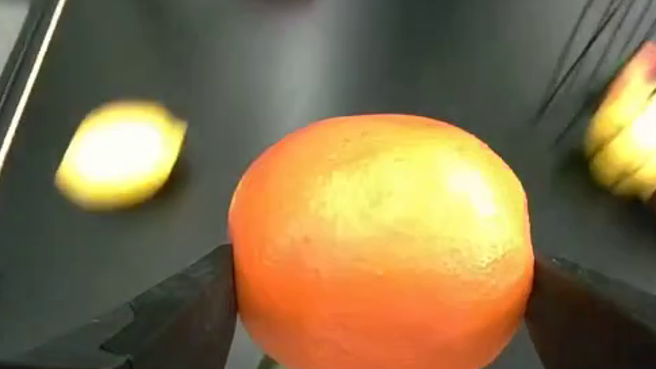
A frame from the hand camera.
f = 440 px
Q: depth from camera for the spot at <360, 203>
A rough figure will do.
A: 3 inches
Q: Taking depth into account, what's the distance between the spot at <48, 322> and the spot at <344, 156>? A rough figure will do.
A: 10 inches
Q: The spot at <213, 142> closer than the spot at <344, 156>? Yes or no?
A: No
